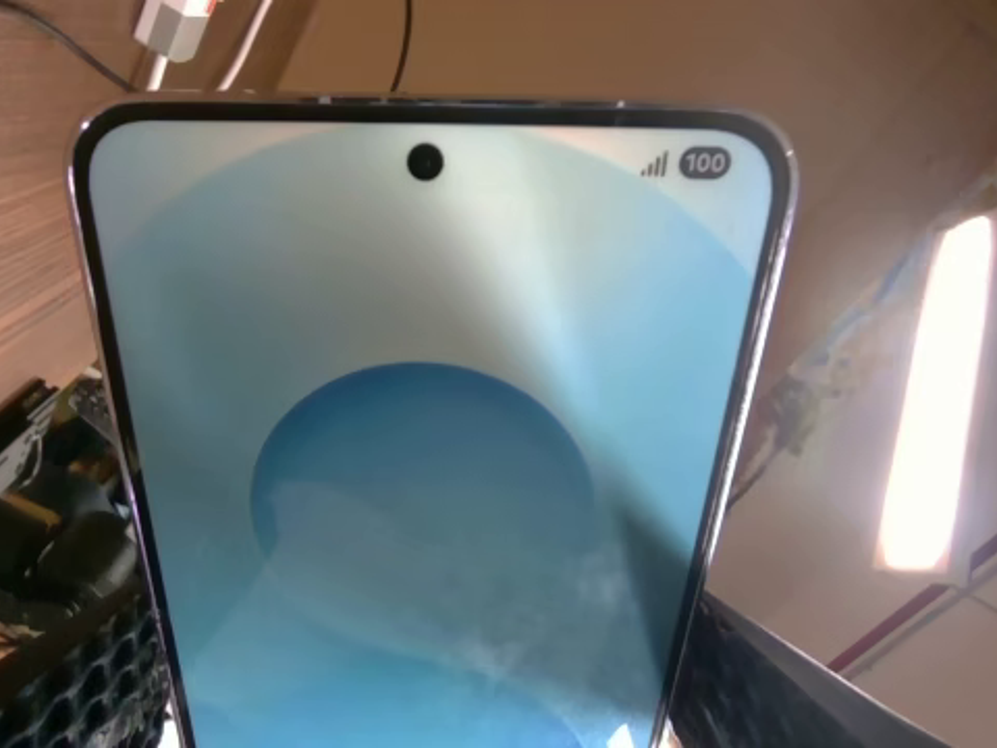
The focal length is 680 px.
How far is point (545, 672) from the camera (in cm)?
9.2
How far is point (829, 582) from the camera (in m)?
2.592
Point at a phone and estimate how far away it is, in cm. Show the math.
Location: (435, 291)
Opposite edges: (115, 422), (740, 422)
Apparent size = 740 − 115 = 625 px
Actual size ≈ 7.0 cm
Depth = focal length × actual size ÷ apparent size = 680 × 7.0 ÷ 625 = 7.6 cm
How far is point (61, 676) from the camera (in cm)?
6.8
